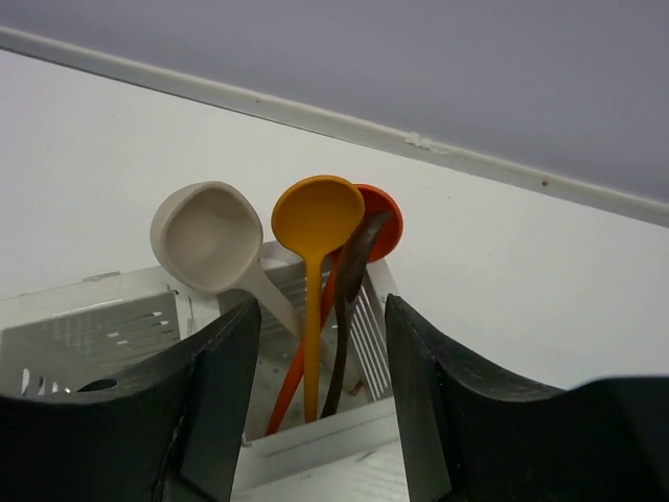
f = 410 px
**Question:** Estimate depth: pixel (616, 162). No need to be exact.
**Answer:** 41 cm

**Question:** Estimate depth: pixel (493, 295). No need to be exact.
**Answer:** 35 cm

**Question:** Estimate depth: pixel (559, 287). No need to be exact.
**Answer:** 36 cm

